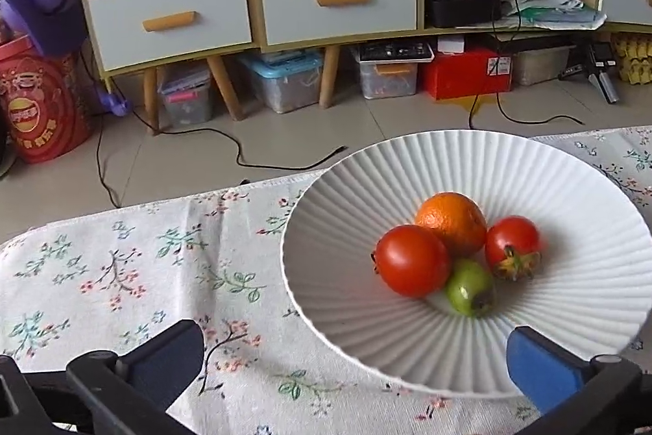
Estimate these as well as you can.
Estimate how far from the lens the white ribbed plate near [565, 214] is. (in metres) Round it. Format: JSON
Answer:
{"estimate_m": 0.29}
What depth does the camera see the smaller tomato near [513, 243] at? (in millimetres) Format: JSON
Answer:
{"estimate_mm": 259}
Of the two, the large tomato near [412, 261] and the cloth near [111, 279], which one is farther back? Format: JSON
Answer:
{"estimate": "cloth"}
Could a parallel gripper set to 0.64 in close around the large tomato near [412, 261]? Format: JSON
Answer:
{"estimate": false}
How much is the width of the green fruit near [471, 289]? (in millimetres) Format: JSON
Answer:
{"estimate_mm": 26}
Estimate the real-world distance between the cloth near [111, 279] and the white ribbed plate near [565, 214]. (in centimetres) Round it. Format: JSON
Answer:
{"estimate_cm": 31}
